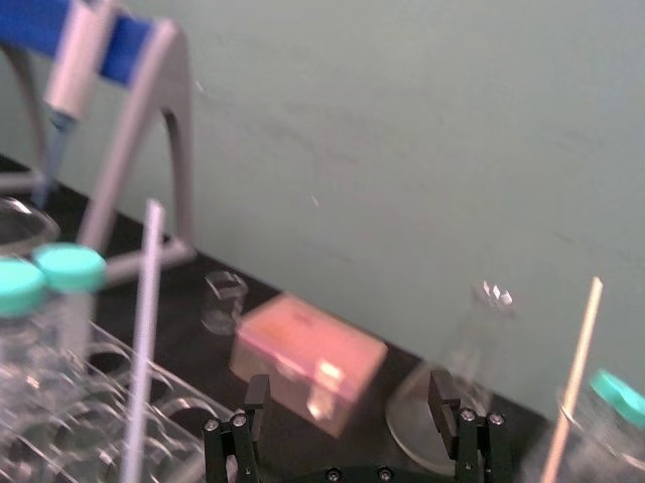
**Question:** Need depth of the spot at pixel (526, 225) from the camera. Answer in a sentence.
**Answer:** The camera depth at the spot at pixel (526, 225) is 63.5 centimeters.

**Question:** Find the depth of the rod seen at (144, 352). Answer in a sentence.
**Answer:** Along the camera's viewing axis, the rod seen at (144, 352) is 19.7 centimeters out.

